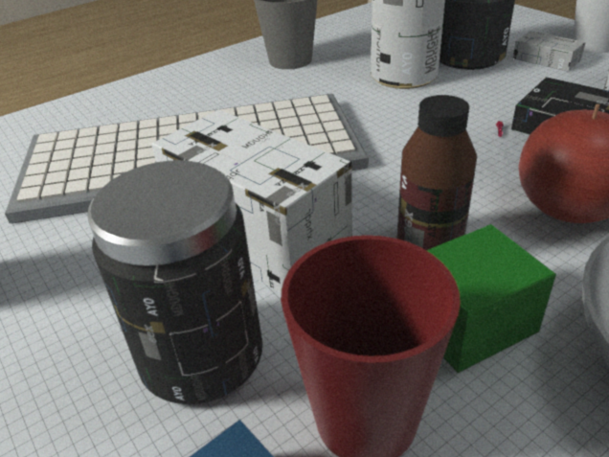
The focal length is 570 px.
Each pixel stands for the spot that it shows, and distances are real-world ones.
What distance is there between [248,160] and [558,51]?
429 mm

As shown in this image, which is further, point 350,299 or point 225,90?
point 225,90

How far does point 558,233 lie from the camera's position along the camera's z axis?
16.56 inches

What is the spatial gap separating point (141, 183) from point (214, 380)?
111 millimetres

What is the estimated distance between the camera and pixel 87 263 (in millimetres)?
423

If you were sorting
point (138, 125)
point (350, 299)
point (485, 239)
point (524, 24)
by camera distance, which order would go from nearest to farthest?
point (350, 299) < point (485, 239) < point (138, 125) < point (524, 24)

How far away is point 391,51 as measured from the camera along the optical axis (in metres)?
0.597

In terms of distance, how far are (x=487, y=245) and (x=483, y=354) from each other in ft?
0.206

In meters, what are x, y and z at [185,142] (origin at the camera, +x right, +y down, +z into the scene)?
(-0.083, -0.060, 0.401)

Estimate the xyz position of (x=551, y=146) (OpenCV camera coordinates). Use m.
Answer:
(0.169, -0.056, 0.394)

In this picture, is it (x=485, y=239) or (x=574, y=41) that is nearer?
(x=485, y=239)

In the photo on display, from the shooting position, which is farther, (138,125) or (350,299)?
(138,125)

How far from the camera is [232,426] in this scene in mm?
272

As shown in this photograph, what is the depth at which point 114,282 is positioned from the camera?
26.7 cm

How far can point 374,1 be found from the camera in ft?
1.922

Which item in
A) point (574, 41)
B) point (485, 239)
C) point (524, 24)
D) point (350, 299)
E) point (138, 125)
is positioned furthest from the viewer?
point (524, 24)

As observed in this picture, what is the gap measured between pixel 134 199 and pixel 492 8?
483 millimetres

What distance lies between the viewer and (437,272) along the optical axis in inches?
10.29

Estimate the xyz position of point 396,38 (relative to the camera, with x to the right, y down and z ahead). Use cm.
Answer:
(9.4, -19.3, 58.6)

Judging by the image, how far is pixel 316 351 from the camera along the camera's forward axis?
0.228 metres

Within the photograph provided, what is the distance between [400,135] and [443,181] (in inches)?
7.82

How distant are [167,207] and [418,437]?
0.572ft

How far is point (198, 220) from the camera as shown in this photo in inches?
10.15
